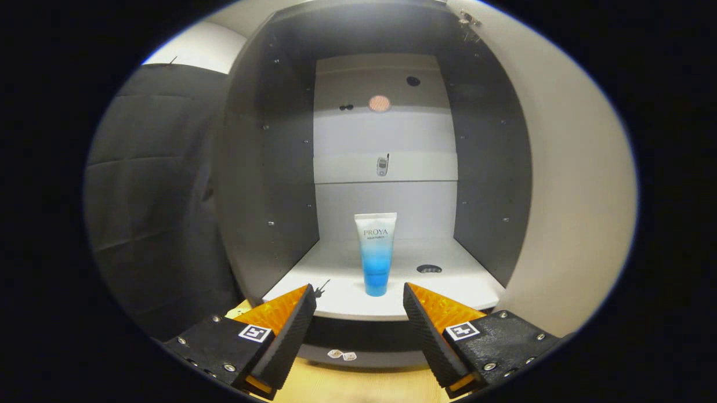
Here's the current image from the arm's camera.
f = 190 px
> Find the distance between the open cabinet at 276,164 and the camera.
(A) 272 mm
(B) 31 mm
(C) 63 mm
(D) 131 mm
(A) 272 mm
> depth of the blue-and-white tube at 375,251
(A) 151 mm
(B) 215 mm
(B) 215 mm
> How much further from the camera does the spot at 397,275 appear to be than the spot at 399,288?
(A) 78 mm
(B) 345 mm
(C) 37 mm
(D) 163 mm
(C) 37 mm
